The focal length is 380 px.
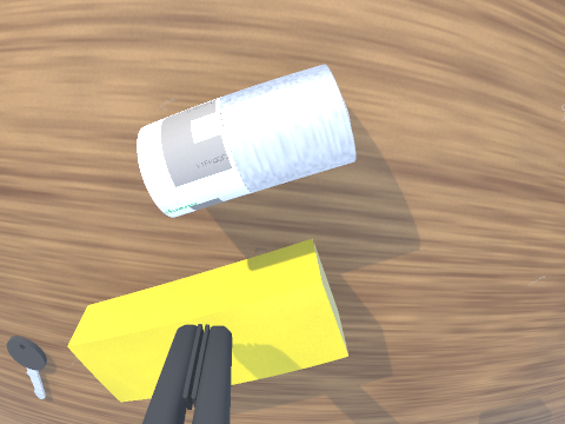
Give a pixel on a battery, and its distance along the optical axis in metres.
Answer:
[246,141], 0.082 metres

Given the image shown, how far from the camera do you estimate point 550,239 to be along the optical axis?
133 millimetres

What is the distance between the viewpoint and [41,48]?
0.09 meters

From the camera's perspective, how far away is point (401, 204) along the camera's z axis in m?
0.12

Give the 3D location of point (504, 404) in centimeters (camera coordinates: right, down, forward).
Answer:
(14.7, 12.6, 19.5)

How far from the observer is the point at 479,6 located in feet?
0.30

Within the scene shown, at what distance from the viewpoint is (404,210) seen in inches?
4.80

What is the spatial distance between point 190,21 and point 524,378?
250 mm

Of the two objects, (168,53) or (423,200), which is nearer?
(168,53)

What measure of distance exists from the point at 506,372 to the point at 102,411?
0.23 metres

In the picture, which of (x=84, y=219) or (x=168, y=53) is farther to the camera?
(x=84, y=219)

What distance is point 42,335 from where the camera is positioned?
14.4cm

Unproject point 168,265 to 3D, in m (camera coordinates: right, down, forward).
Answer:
(-0.040, 0.019, 0.128)

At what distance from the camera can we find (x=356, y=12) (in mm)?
92

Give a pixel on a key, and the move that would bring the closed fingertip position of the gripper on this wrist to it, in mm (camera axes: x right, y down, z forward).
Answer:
(28, 359), offset (-106, 41, 50)

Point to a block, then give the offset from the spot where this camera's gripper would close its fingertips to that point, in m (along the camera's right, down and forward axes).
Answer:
(234, 296), offset (0.007, -0.007, 0.013)

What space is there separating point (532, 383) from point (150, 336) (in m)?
0.23

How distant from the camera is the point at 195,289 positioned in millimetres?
122
